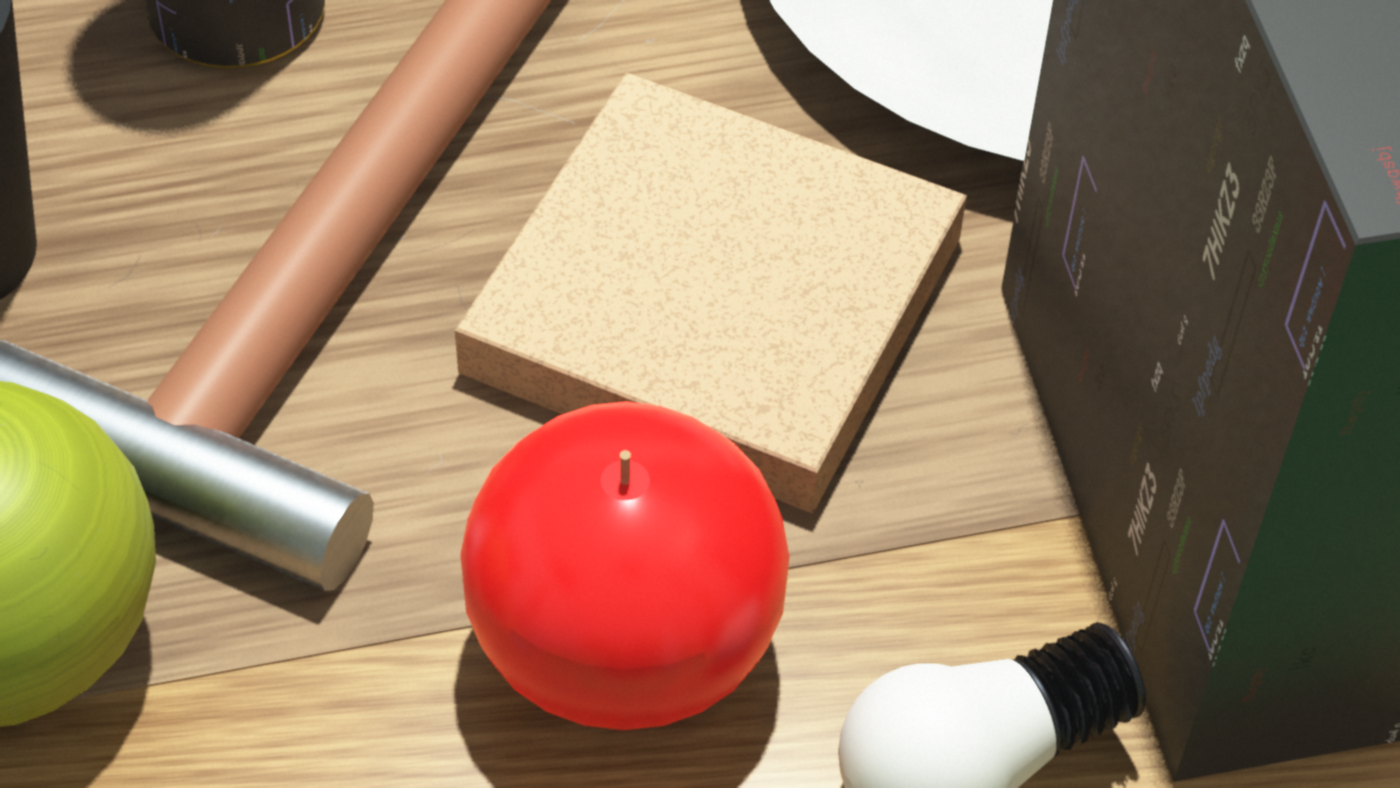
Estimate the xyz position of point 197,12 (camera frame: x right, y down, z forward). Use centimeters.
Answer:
(-14.4, -10.9, 78.2)

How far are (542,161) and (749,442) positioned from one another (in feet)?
0.420

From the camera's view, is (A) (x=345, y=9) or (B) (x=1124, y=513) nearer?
(B) (x=1124, y=513)

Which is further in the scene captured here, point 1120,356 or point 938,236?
point 938,236

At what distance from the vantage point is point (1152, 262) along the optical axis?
24.58 inches

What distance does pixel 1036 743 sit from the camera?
64.5 centimetres

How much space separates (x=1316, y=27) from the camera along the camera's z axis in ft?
1.757

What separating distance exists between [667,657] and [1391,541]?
164mm

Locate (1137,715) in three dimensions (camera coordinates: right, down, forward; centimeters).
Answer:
(10.6, 7.8, 66.2)

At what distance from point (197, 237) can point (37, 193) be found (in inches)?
1.94

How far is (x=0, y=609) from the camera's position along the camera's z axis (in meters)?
0.620

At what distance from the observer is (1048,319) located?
0.718 m

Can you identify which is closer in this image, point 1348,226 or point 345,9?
point 1348,226

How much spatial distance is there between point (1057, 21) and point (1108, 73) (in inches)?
1.51

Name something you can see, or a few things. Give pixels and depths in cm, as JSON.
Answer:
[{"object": "box", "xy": [715, 281], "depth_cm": 73.6}]

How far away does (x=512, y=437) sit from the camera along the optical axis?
729 mm

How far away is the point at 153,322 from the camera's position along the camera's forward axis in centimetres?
74.9

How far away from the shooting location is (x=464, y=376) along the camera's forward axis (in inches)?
29.15
